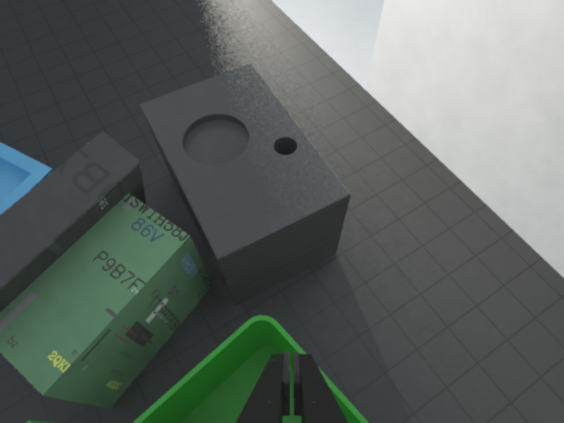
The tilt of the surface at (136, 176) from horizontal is 70 degrees.
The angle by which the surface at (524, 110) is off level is 90 degrees.
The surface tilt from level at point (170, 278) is 90 degrees.
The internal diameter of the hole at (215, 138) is 2.9 cm.
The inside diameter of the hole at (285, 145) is 1.0 cm.
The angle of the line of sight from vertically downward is 30 degrees.
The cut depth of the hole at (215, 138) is 0.4 cm.
